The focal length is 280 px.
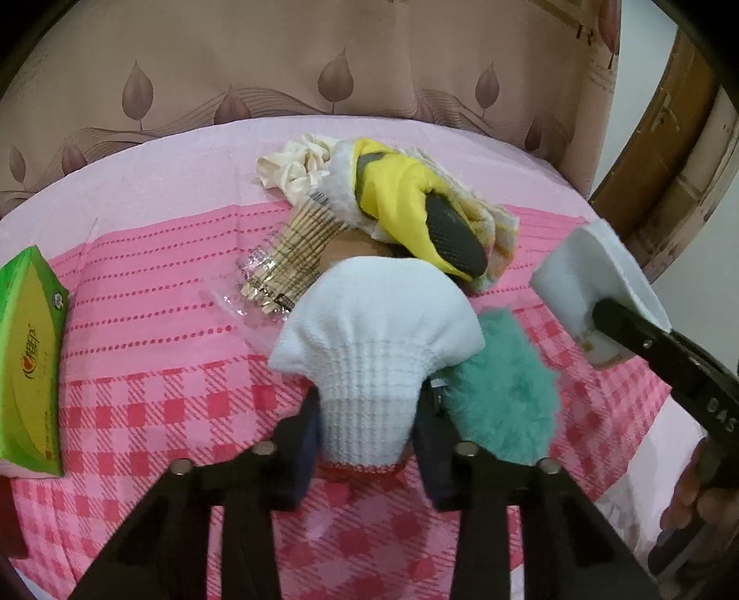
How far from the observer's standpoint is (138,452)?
0.096 meters

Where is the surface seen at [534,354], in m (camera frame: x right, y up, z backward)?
(0.094, -0.021, -0.136)

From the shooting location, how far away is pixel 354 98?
308 mm

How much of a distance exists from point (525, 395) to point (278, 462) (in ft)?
0.381

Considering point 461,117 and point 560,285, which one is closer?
point 560,285

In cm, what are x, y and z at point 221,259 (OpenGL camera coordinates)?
(-9.4, 3.8, -16.7)

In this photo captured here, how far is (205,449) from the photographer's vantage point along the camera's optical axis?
107 mm

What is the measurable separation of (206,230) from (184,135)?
0.759 feet

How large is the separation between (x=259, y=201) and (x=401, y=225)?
149mm

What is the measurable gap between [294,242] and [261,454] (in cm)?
12.0

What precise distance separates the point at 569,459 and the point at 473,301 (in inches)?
5.12

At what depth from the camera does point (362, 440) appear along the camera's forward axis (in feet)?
0.305

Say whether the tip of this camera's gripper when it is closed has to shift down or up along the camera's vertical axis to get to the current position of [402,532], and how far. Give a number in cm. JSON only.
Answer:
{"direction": "down", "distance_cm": 6.4}

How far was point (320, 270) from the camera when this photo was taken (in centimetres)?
15.0

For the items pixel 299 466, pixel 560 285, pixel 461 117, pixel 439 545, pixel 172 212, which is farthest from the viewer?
pixel 461 117

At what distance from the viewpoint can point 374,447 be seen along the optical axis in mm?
92

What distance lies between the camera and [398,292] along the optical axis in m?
0.101

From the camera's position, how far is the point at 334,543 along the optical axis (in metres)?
0.095

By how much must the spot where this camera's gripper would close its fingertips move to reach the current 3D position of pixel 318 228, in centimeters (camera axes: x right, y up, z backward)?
(-2.7, 8.8, -3.1)

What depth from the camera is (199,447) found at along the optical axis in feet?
0.351

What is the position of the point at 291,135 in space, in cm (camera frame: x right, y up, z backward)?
(-8.6, 21.4, -27.4)

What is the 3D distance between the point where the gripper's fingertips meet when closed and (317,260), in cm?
7.6

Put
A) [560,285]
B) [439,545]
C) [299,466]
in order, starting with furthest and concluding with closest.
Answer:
[560,285]
[439,545]
[299,466]

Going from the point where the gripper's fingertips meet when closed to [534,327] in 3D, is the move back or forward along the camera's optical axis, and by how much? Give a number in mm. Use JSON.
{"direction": "forward", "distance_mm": 54}

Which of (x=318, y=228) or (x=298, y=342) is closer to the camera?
(x=298, y=342)

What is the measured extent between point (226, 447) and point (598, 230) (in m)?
0.215

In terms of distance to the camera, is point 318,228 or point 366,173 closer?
point 366,173
